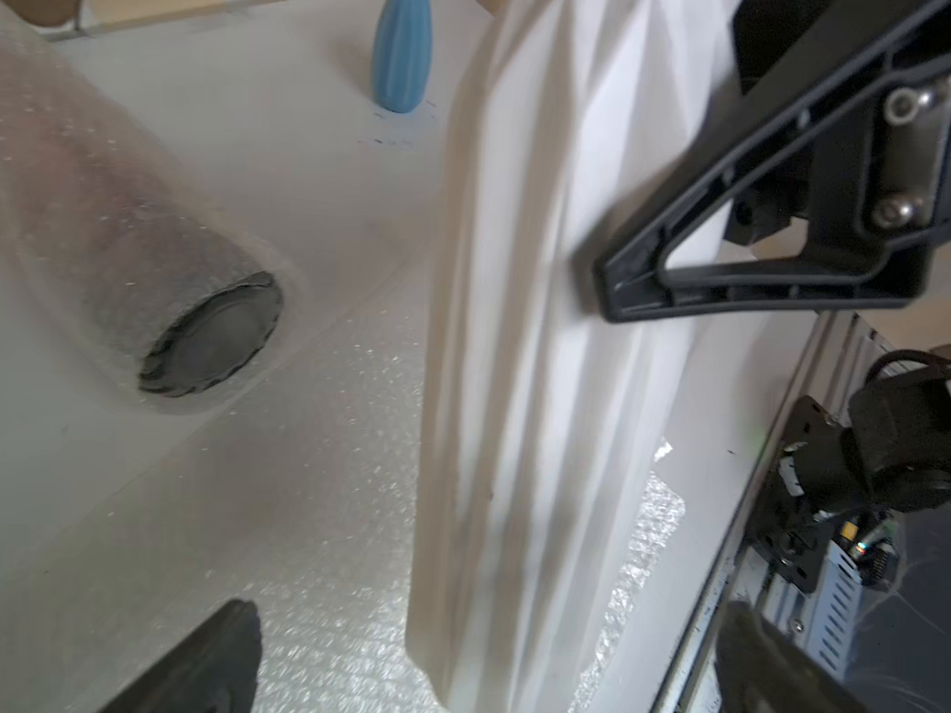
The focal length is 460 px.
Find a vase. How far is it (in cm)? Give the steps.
Location: (401, 54)
Edges: (376, 30), (432, 34)
Size in pixels = √((432 - 376)² + (34 - 30)²) = 56 px
True size ≈ 5.3 cm
Depth = focal length · true size / size in pixels = 460 · 5.3 / 56 = 43.5 cm
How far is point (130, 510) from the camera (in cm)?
27.0
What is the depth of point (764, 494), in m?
0.42
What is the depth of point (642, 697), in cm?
31.6
